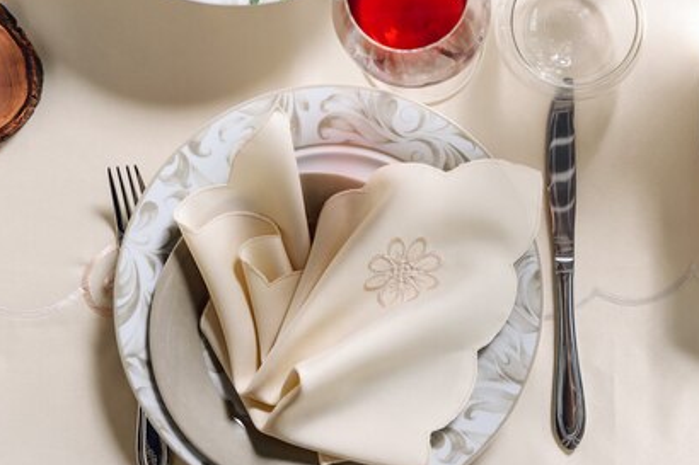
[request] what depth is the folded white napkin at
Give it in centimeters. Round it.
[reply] 73
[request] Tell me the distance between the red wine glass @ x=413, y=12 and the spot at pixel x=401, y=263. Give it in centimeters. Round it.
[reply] 16
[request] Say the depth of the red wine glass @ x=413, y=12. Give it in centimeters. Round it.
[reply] 79
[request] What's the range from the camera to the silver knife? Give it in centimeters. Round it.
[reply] 80
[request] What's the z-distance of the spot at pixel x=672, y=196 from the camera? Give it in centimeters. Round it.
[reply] 83
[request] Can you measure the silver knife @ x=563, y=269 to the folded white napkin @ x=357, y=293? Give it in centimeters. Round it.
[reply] 14
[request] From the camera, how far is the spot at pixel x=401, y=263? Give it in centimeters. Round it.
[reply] 74
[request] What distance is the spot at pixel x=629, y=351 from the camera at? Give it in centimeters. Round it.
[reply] 81
